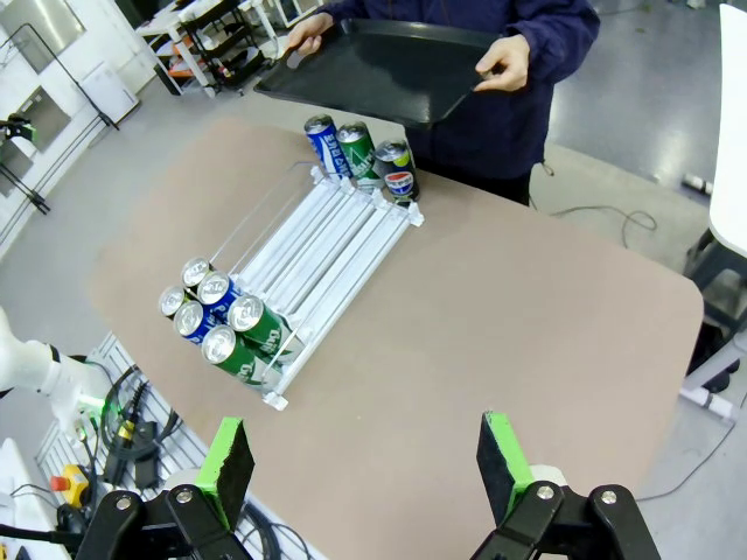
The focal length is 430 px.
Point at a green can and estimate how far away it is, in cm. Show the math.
Pixel: (252, 320)
Opposite edges: (253, 343), (277, 314)
Size in the image = √((277 − 253)² + (343 − 314)²) = 38 px
Actual size ≈ 4.9 cm
Distance from the camera = focal length × actual size / size in the image = 430 × 4.9 / 38 = 55.4 cm
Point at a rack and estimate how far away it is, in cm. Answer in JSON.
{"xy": [315, 239], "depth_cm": 72.3}
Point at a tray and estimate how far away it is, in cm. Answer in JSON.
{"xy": [403, 72], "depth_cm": 57.6}
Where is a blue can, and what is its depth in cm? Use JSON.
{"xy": [320, 127], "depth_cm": 67.7}
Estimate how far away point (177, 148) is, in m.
2.651
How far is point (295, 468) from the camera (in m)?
0.551
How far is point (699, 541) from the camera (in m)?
0.923
